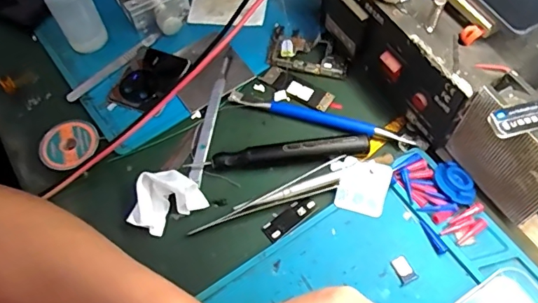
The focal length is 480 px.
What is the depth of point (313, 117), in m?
0.394
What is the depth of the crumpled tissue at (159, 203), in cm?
35.8
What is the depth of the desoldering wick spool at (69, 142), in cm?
38.6
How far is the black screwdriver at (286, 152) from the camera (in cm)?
37.5
